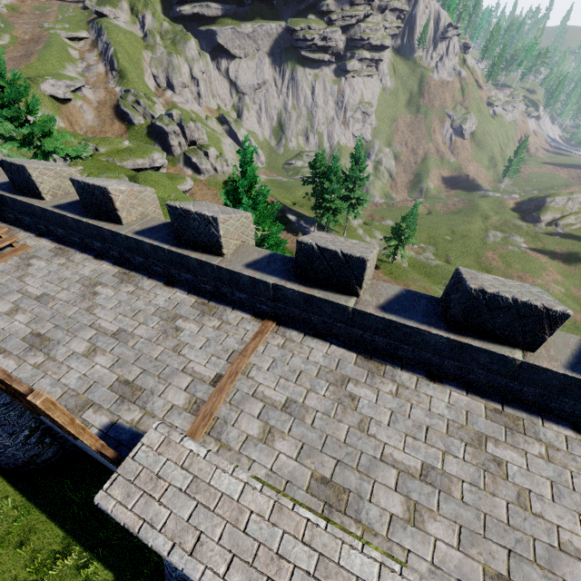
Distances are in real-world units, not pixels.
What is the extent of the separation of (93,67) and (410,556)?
7652cm

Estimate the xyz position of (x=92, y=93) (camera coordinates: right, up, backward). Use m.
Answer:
(-33.86, 33.55, -49.59)

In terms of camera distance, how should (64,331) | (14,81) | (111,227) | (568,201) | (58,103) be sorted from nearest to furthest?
(64,331)
(111,227)
(14,81)
(58,103)
(568,201)

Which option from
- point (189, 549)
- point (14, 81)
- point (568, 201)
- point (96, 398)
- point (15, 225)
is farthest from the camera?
point (568, 201)

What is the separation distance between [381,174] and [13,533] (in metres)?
84.6

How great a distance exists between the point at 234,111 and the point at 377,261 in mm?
55052

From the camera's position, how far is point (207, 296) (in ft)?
22.8

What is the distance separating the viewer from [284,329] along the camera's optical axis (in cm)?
622

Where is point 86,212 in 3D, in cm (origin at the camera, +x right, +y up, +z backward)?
(-539, 205, -768)

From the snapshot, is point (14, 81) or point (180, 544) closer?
point (180, 544)

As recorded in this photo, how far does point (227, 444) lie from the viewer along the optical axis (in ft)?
14.9

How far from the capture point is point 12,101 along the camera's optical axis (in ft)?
62.3

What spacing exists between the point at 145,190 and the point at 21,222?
16.5 feet

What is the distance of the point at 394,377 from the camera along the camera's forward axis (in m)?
5.41

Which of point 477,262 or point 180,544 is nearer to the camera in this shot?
point 180,544

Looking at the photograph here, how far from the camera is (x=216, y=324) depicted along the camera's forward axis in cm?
631

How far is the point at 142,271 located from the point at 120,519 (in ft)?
18.8

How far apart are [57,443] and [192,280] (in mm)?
10055

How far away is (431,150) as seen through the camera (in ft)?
259

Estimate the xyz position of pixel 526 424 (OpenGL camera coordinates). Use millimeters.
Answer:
(3914, -2216, -4809)

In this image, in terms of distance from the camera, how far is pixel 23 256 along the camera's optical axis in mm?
8023

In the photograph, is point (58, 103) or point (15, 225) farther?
point (58, 103)

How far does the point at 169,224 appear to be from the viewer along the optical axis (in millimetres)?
7285
